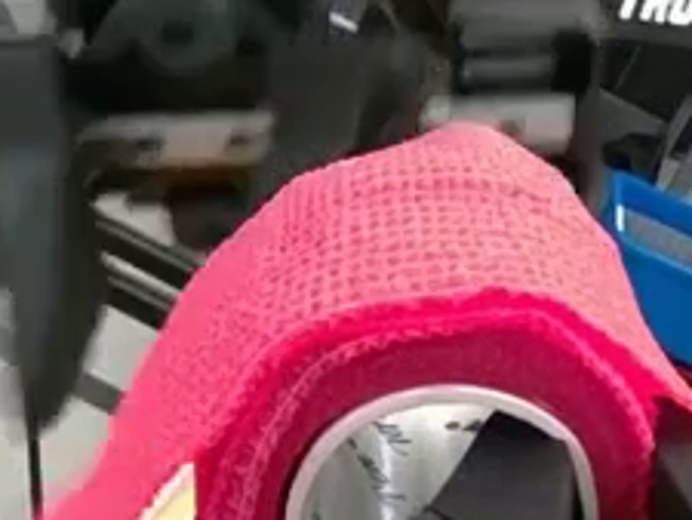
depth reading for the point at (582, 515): 3.4 inches.
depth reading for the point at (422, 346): 3.2 inches.
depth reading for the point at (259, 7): 8.8 inches.
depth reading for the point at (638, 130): 125.8 inches.
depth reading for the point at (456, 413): 3.3 inches.
